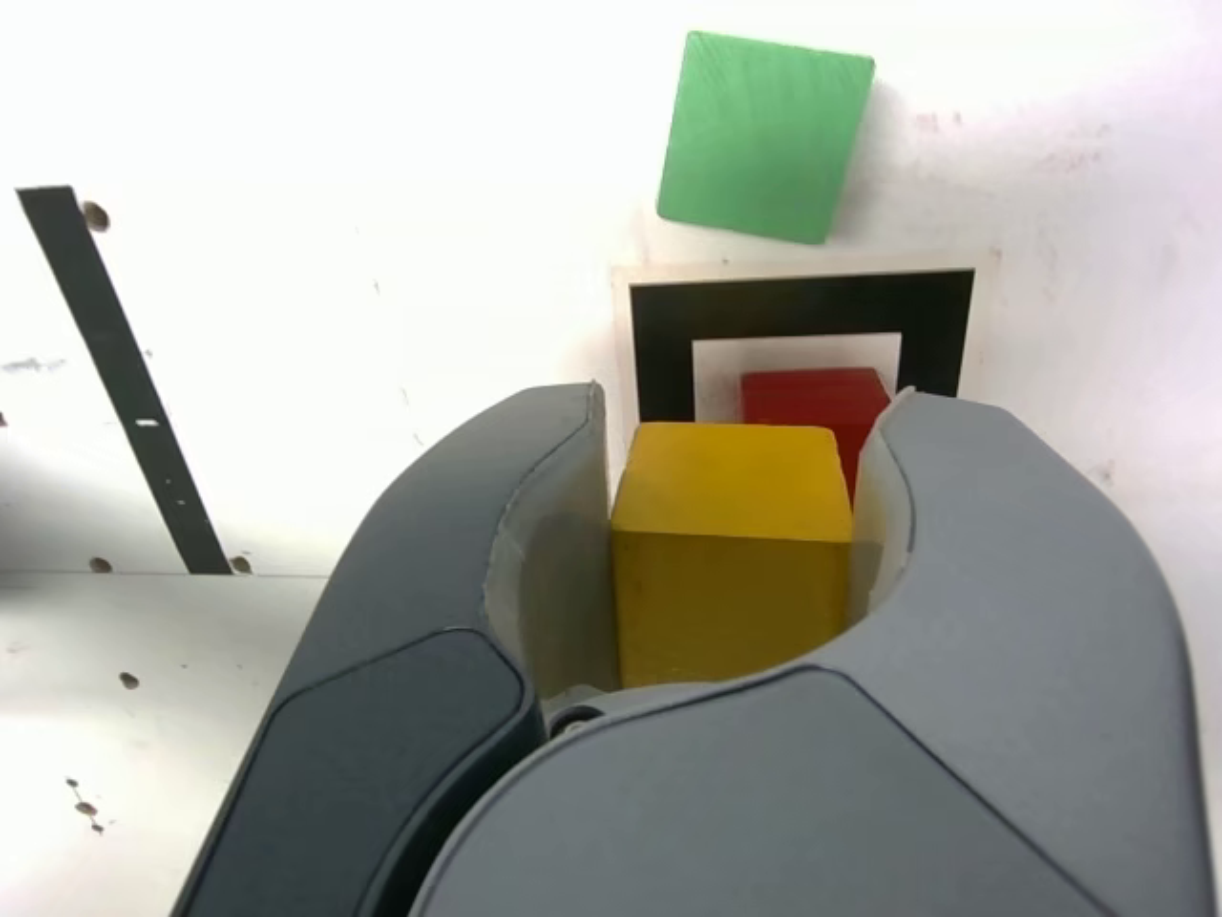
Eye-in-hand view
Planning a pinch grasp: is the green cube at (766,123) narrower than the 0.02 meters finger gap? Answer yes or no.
no
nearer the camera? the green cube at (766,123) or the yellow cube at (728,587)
the yellow cube
